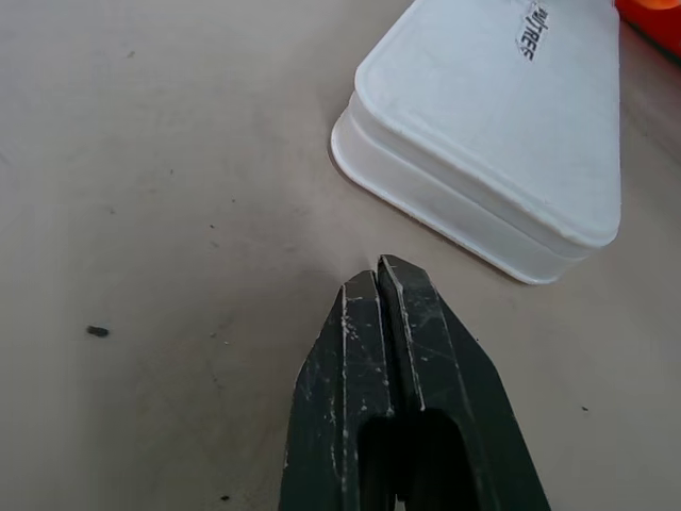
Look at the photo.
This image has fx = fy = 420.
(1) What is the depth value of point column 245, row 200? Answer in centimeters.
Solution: 11.1
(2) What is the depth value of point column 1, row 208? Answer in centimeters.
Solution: 9.2
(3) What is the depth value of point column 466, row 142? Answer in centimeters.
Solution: 10.7
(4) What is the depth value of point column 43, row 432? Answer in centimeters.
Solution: 7.3
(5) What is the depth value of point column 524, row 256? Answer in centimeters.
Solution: 11.7
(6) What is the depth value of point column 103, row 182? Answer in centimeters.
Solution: 10.3
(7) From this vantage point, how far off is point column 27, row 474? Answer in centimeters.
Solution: 7.0
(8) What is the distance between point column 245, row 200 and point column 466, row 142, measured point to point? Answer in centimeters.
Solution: 5.9
